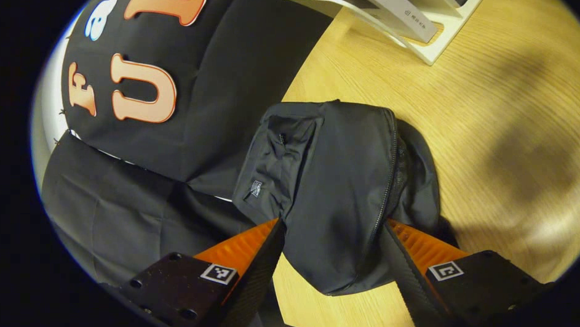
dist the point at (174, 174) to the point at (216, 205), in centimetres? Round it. 30 centimetres
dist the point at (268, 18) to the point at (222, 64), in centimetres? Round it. 21 centimetres
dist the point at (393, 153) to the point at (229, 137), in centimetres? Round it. 75 centimetres
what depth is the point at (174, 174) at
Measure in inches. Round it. 37 inches
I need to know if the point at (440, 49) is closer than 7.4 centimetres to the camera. no
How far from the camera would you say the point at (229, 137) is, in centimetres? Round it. 80 centimetres
